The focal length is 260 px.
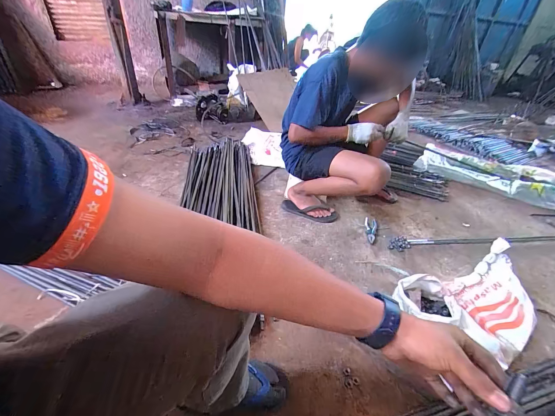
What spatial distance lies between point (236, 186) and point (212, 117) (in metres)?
1.050

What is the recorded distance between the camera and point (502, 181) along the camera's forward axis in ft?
5.252

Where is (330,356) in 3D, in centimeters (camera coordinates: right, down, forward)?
(14.5, 40.9, 71.6)

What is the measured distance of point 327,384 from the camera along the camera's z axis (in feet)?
2.181

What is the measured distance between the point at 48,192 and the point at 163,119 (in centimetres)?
224.9

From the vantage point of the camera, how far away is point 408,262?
103.3cm

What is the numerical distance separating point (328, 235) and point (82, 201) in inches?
40.37

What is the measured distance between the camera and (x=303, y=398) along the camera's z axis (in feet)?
2.090

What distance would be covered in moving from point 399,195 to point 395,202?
0.076 metres

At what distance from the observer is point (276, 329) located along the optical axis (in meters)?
0.772

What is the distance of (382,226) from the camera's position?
1208 mm

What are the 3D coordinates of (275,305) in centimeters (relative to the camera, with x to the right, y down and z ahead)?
(-0.2, 10.4, 27.6)

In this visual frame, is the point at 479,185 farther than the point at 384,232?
Yes

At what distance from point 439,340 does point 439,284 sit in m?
0.582

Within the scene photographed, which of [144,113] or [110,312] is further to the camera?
[144,113]

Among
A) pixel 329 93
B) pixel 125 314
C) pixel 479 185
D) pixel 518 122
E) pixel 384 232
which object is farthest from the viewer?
pixel 518 122

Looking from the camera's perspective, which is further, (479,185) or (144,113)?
(144,113)

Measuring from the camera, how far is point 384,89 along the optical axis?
141.5cm

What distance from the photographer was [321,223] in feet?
3.892

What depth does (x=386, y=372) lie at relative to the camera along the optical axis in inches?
27.27

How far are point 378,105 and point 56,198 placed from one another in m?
1.259

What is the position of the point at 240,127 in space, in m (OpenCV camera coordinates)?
(-0.291, -0.643, 2.072)

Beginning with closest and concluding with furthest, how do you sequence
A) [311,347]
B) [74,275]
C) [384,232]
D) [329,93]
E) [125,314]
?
1. [125,314]
2. [311,347]
3. [74,275]
4. [329,93]
5. [384,232]
